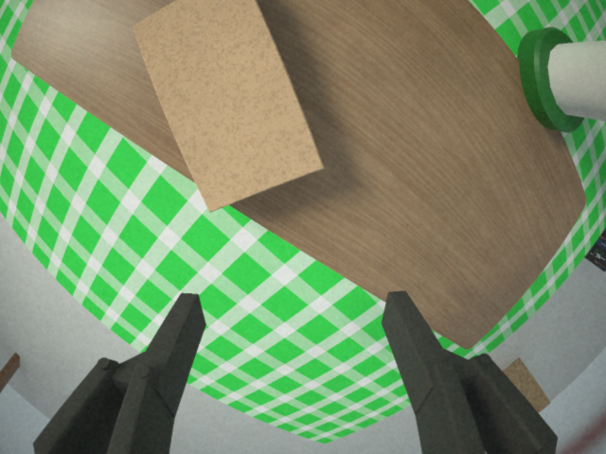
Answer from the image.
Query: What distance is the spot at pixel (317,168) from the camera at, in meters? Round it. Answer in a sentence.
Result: The estimated depth of the spot at pixel (317,168) from the camera is 0.14 m.
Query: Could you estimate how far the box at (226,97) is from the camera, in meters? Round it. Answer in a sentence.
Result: The camera depth at the box at (226,97) is 0.12 m.
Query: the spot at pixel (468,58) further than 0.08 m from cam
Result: yes
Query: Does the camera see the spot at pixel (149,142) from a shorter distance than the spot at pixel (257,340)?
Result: yes
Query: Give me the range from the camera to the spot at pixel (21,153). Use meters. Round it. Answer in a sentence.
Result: The z-distance from the camera to the spot at pixel (21,153) is 0.14 m.
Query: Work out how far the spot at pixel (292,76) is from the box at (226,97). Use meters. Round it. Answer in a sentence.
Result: The straight-line distance between the spot at pixel (292,76) and the box at (226,97) is 0.04 m.
